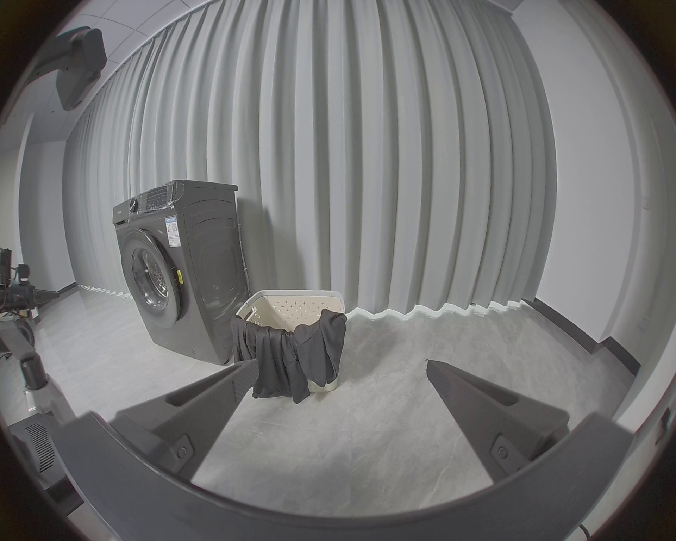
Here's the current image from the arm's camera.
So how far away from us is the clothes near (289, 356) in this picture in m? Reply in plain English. 0.528 meters.
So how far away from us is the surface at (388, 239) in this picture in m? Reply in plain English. 1.028 meters.
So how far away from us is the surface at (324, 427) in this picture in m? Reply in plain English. 0.512 meters.
